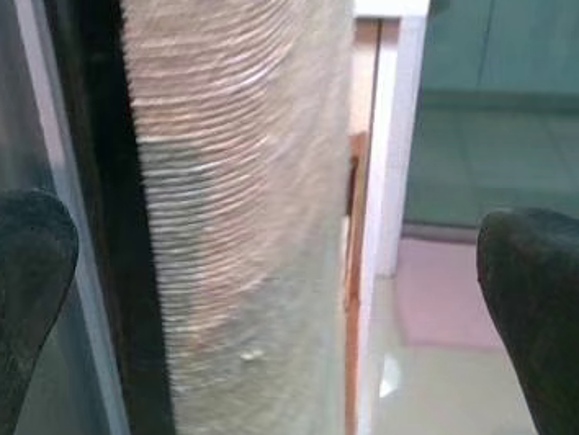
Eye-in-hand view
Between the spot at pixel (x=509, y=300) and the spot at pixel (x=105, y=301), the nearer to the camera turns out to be the spot at pixel (x=509, y=300).
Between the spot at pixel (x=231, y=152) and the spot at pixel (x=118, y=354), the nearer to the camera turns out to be the spot at pixel (x=231, y=152).
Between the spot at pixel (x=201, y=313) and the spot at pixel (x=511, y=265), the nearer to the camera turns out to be the spot at pixel (x=511, y=265).
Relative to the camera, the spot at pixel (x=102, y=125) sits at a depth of 102 millimeters.
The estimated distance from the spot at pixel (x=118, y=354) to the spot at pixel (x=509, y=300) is 78 millimeters.
